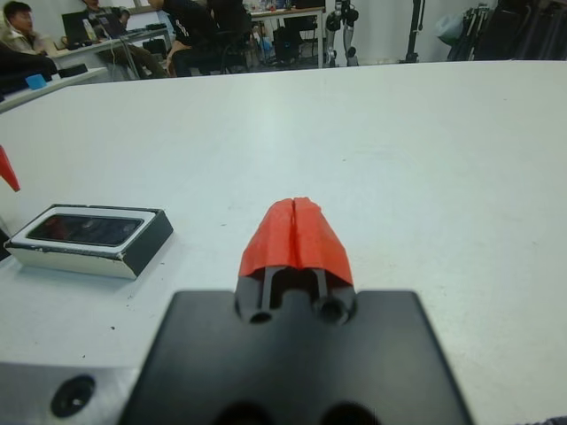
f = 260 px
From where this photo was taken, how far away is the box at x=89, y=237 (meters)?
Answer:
About 0.175 m.
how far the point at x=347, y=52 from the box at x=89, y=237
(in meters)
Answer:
About 2.753 m.
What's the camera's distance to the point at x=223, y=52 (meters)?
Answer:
About 2.155 m.
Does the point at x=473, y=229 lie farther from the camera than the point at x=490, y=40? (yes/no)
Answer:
No.
